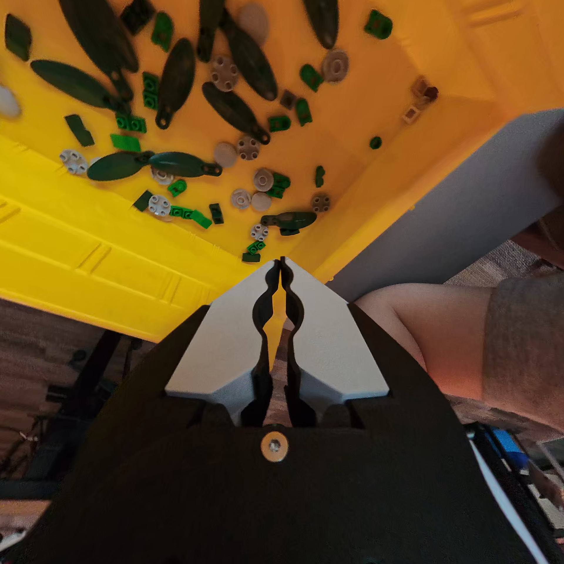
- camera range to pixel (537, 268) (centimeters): 126.7
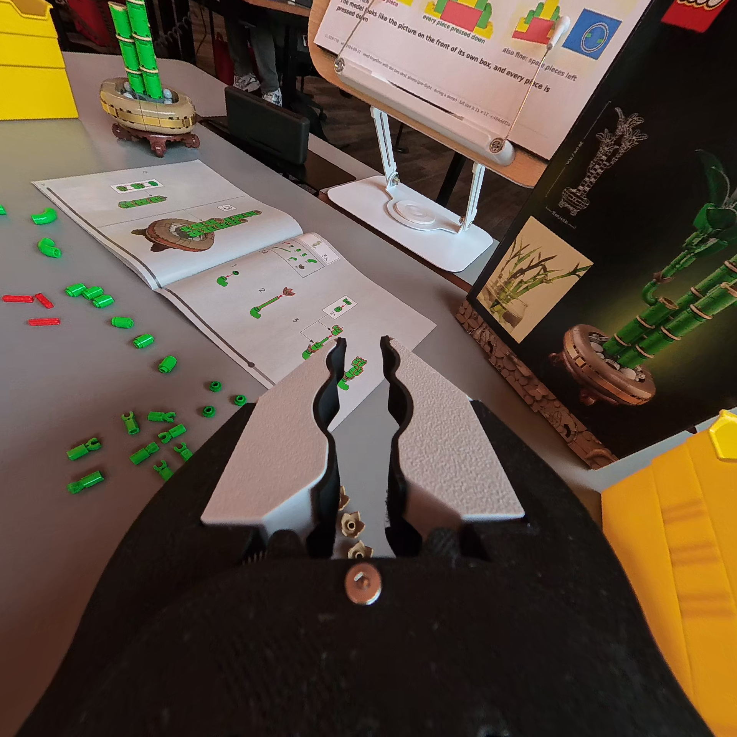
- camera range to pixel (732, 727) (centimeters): 11.6
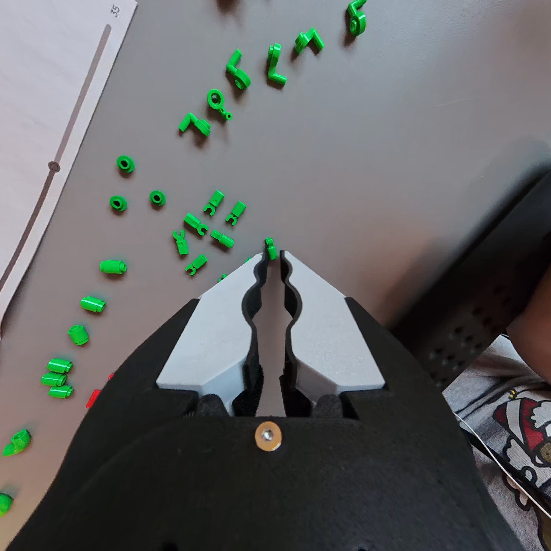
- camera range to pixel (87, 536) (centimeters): 3.8
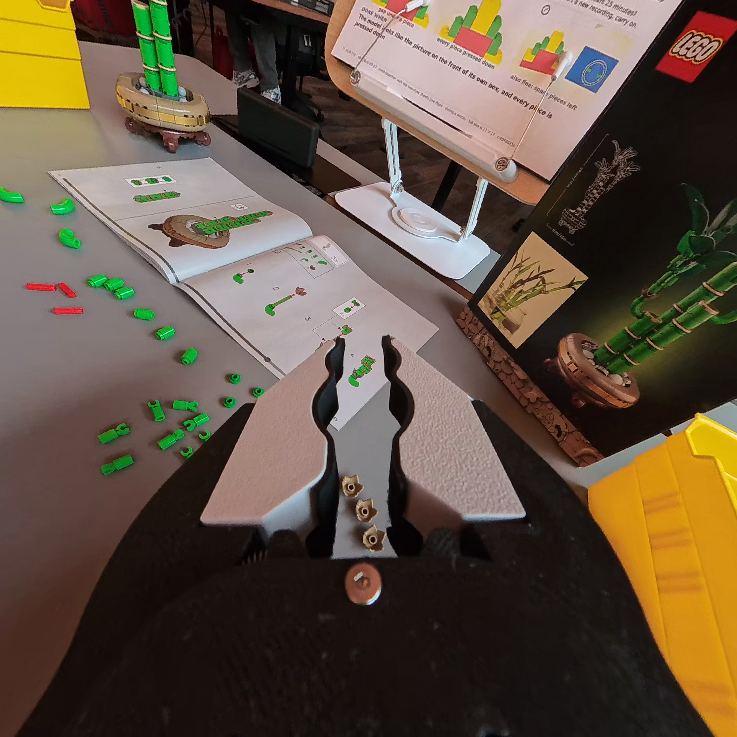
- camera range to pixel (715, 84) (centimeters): 17.1
